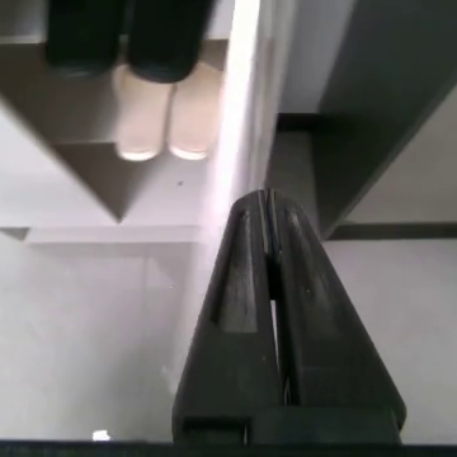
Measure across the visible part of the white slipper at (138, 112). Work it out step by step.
True span ≈ 8.1 cm
Edges: (117, 112), (166, 112)
Span in pixels = 166 − 117 = 49 px
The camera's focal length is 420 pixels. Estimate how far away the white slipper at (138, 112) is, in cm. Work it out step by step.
Distance from the camera = focal length × true span / span in pixels = 420 × 8.1 / 49 = 69.4 cm
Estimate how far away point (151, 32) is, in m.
0.432
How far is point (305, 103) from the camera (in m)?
1.031
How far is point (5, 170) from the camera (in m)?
0.638
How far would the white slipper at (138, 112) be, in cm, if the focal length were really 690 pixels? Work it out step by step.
Distance from the camera = focal length × true span / span in pixels = 690 × 8.1 / 49 = 114.1 cm
